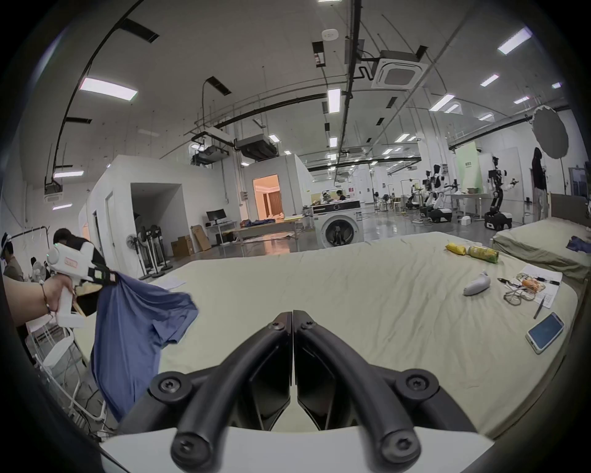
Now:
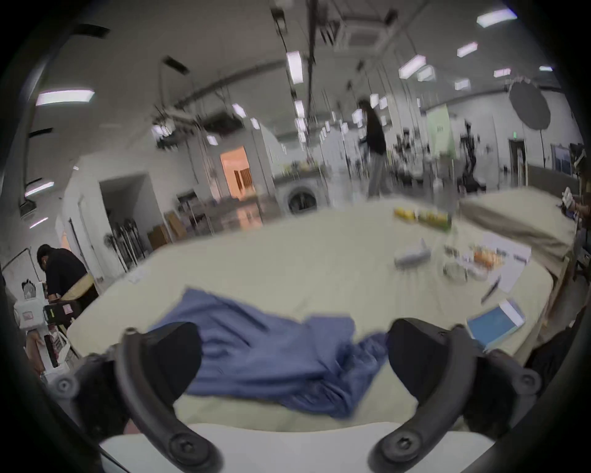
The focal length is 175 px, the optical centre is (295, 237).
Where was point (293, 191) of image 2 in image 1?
[331, 220]
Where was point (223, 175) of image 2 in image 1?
[253, 199]
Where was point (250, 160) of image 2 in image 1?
[282, 188]
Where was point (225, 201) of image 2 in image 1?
[262, 224]
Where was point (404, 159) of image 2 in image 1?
[433, 195]
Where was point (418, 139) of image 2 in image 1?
[446, 175]
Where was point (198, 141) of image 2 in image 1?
[232, 162]
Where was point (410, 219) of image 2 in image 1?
[462, 253]
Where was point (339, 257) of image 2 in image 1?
[411, 287]
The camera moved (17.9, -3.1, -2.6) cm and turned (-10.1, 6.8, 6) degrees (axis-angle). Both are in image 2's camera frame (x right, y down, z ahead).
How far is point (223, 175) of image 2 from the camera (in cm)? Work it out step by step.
In image 1: (253, 199)
Lens distortion: too large to triangulate
Estimated depth: about 666.3 cm
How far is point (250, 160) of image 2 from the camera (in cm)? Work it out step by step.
In image 1: (282, 188)
Lens distortion: too large to triangulate
Estimated depth: about 642.8 cm
